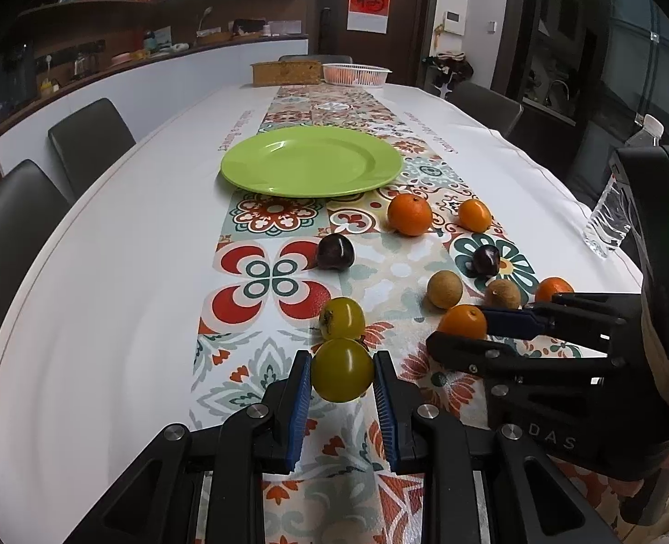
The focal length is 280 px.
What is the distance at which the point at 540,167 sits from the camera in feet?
1.497

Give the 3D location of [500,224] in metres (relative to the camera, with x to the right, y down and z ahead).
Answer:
(0.186, -0.055, 0.275)

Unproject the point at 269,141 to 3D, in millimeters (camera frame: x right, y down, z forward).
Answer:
(-93, -186, 361)

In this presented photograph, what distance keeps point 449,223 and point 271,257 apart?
17.7 cm

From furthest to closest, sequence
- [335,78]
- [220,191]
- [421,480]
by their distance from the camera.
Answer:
1. [335,78]
2. [220,191]
3. [421,480]

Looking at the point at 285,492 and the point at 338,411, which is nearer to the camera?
the point at 285,492

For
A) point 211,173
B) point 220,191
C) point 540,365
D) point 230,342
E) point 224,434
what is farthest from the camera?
point 211,173

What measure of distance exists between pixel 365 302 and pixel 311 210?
118mm

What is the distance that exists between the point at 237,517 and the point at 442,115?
0.842m

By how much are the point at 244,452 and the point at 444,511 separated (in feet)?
0.169

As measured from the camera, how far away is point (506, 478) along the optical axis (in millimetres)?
45

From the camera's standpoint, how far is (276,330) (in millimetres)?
173

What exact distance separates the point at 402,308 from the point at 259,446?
0.143m

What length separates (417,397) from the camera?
87mm

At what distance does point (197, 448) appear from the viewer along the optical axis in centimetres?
6.2

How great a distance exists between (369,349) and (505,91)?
2.131m

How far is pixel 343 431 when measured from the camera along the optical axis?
13.1 centimetres

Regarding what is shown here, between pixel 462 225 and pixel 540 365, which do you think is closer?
pixel 540 365

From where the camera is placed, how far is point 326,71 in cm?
86.8

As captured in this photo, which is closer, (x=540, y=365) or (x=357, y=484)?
(x=540, y=365)

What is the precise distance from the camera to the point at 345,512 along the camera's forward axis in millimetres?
99

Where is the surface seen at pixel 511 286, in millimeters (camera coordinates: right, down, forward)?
(129, 9, 175)

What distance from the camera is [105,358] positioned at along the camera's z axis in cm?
14.5
